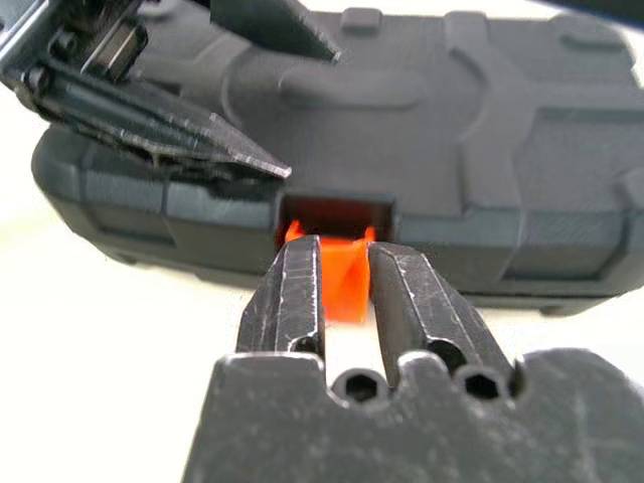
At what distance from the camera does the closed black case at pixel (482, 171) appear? That's 131 mm.
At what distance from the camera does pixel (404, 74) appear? That's 164 mm.
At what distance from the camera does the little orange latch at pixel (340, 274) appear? That's 118 mm.
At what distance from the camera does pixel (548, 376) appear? That's 54 mm.
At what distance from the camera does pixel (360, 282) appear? That's 117 mm.
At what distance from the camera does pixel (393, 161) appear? That's 135 mm.
